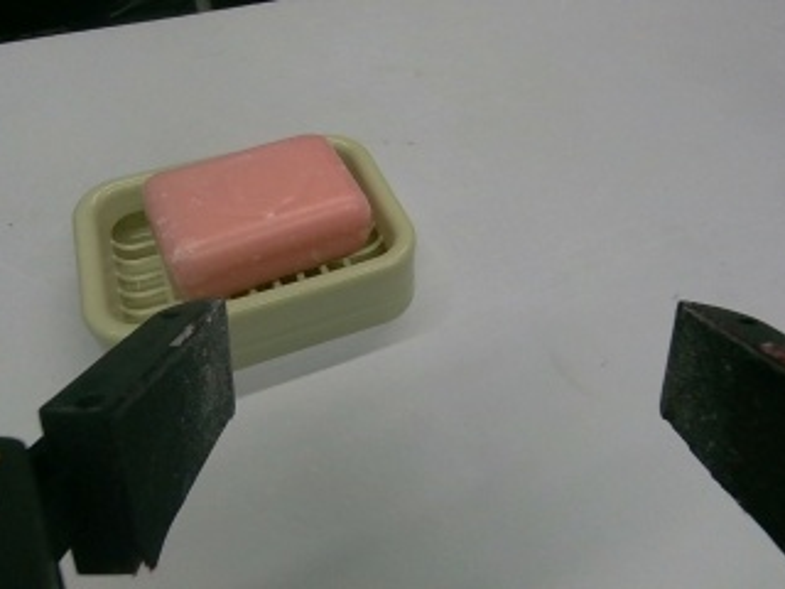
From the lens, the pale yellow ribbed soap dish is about 7.7 inches away.
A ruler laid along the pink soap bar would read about 2.9 inches.
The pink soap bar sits 7.5 inches from the camera.
